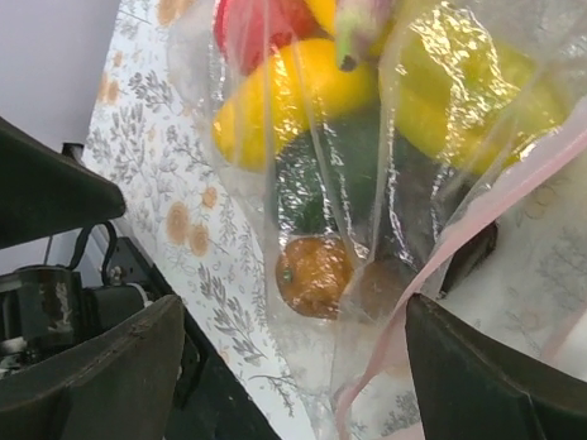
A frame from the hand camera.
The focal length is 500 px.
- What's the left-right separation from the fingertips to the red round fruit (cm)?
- left by 2.0 cm
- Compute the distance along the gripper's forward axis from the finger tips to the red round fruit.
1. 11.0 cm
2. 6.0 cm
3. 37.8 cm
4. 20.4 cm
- 4
